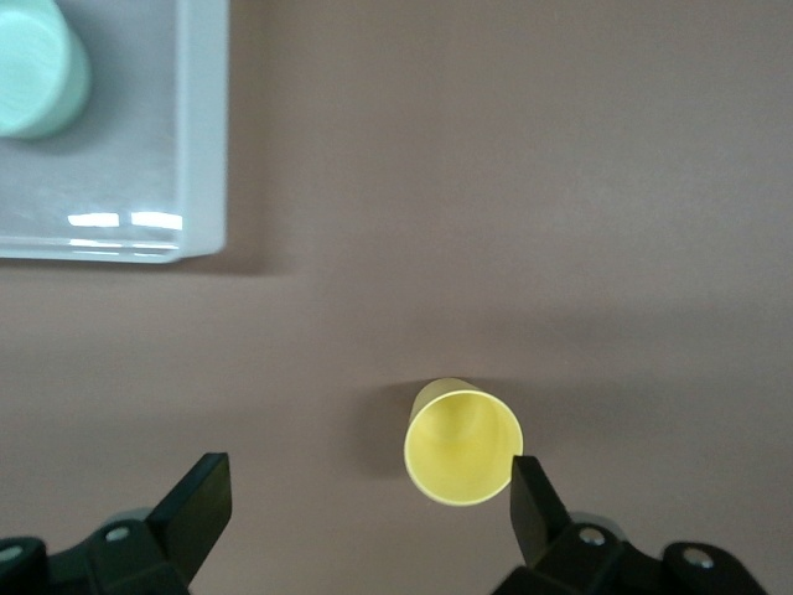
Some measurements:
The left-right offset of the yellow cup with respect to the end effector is 60 mm to the right.
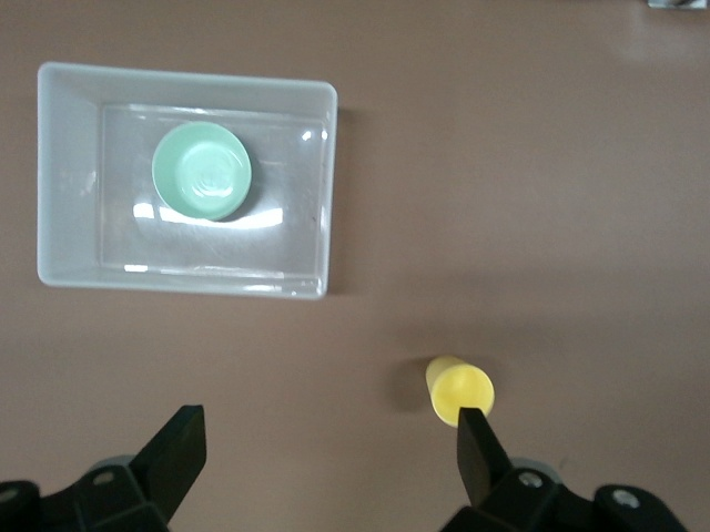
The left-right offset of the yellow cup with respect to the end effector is 134 mm to the right.
